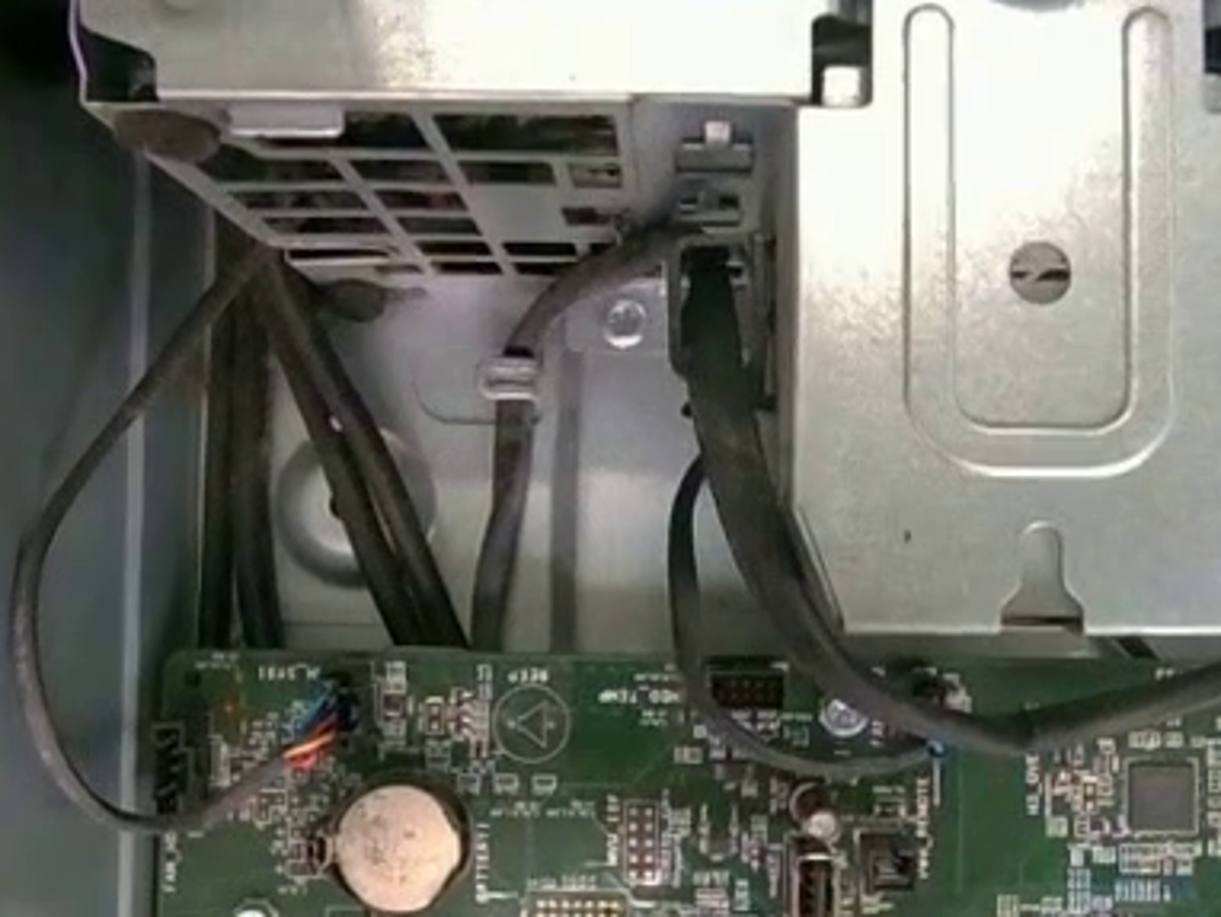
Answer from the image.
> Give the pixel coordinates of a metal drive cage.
(1034, 202)
